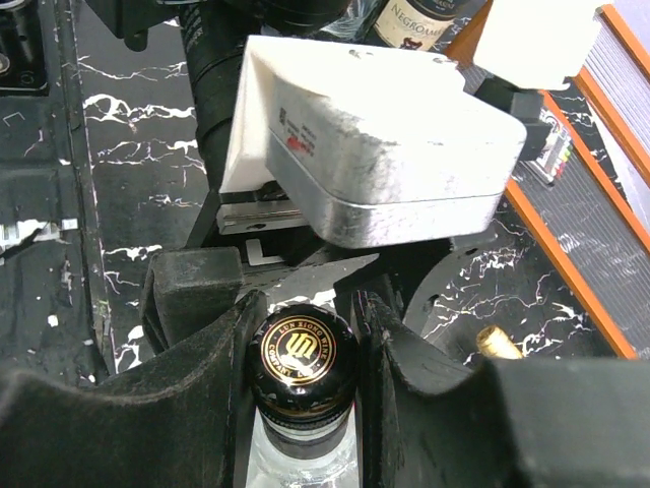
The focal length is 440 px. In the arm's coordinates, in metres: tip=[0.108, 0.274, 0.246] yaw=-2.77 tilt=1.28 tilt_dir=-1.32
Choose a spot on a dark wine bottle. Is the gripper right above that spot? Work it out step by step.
Dark wine bottle: at (412, 22)
Going straight down, the gripper lands at: (310, 300)
Error right in the picture ~ 0.144 m
Error up in the picture ~ 0.321 m
Picture right, in the arm's axes = (cos(yaw), sin(yaw)) = (cos(-2.77), sin(-2.77)) = (-0.932, -0.363)
Picture up, in the arm's axes = (-sin(yaw), cos(yaw)) = (0.363, -0.932)
Move = error right * picture right + error up * picture up = 0.144 * (-0.932, -0.363) + 0.321 * (0.363, -0.932) = (-0.018, -0.351) m
Target = tip + move = (0.108, 0.274) + (-0.018, -0.351) = (0.090, -0.077) m
Distance to move = sqrt((-0.018)**2 + (-0.351)**2) = 0.351 m
Lined up (within 0.02 m)? 0.351 >= 0.02, so no
